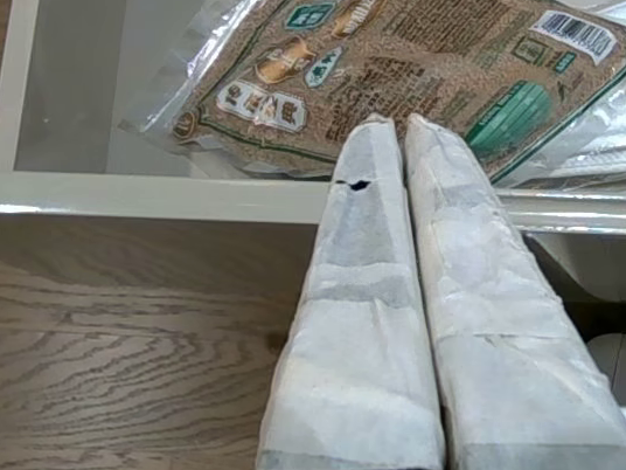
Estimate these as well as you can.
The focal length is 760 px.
3D dist the point at [508, 23] to the packet at [390, 53] (inches) = 3.3
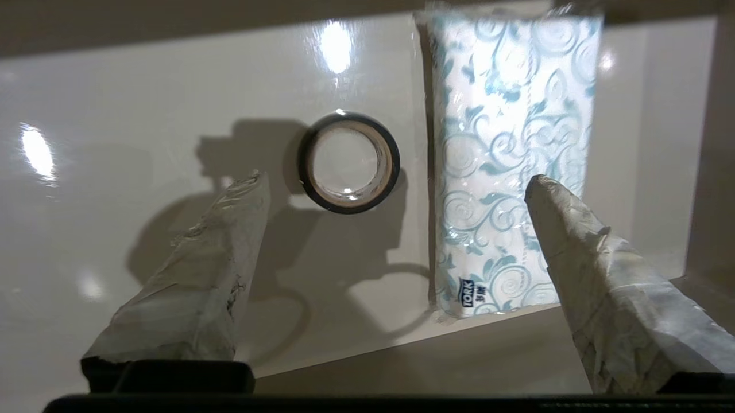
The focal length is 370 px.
3D dist the tape roll at [349, 162] to the point at [668, 138] (inches) = 10.1
